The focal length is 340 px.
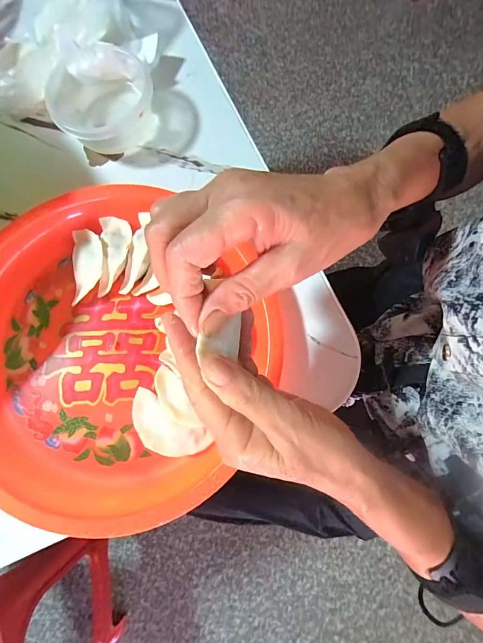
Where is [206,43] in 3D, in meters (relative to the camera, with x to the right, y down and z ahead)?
(-0.111, -0.891, 1.090)

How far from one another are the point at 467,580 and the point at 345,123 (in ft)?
3.74

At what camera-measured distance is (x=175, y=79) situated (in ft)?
1.24

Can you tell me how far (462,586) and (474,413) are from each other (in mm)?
110

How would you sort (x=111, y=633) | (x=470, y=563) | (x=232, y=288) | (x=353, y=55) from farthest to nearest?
(x=353, y=55)
(x=111, y=633)
(x=470, y=563)
(x=232, y=288)

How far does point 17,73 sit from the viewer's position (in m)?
0.32

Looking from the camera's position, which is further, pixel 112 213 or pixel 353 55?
pixel 353 55

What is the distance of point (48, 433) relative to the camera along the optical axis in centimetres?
30.5

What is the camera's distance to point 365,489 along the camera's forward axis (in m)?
0.20

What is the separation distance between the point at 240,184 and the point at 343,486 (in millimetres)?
178

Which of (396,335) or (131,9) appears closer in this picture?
(396,335)

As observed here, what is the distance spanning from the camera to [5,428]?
29.9 centimetres

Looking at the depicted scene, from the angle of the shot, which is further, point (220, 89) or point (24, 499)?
point (220, 89)

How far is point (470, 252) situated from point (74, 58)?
41.3 cm

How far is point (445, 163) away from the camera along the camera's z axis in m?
0.24

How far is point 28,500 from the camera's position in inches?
10.76

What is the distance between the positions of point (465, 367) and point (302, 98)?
1124mm

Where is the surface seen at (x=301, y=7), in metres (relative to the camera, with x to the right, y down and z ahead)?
(0.182, -0.958, 1.038)

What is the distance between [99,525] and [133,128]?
380 millimetres

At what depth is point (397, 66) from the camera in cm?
101.0

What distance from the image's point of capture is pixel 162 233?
17.4 centimetres

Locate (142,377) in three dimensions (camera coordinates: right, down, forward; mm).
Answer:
(-91, 52, 313)

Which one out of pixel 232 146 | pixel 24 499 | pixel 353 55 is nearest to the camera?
pixel 24 499
